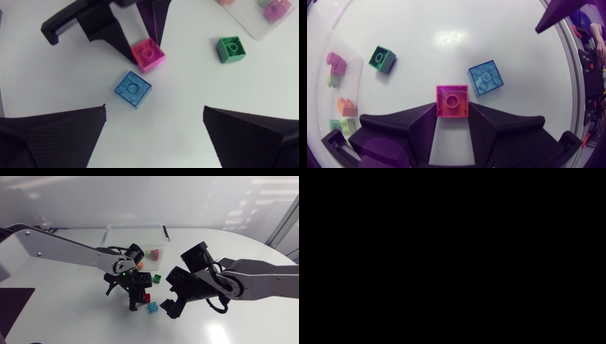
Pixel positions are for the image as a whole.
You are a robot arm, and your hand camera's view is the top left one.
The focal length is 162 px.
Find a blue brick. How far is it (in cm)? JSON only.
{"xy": [132, 88], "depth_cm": 18.3}
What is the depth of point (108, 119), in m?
0.18
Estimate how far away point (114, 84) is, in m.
0.20
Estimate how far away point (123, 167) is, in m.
0.16
